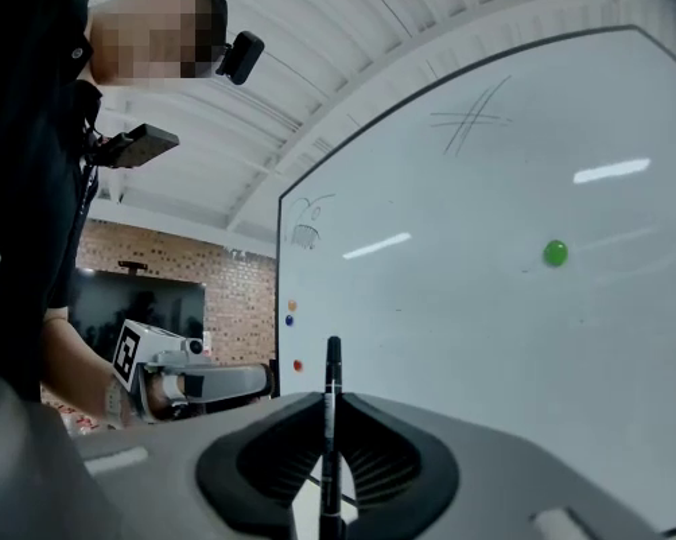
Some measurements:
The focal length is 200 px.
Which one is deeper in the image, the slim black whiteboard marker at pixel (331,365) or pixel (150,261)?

pixel (150,261)

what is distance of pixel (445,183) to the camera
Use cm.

roughly 32.1 cm

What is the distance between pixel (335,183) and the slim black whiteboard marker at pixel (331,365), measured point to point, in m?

roughly 0.494 m

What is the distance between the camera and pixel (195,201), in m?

roughly 2.090 m

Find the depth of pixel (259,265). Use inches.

roughly 109.6 in

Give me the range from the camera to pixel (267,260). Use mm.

roughly 2898 mm

